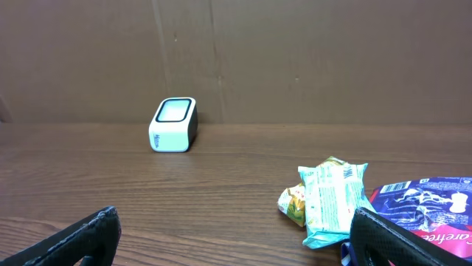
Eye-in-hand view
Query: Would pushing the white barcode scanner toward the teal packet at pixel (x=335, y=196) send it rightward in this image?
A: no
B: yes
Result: B
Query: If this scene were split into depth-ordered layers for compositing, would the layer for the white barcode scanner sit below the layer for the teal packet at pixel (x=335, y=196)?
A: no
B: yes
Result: B
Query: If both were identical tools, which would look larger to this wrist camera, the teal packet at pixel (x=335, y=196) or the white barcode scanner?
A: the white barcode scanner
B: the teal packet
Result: B
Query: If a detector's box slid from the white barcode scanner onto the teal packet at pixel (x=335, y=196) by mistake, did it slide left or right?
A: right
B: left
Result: A
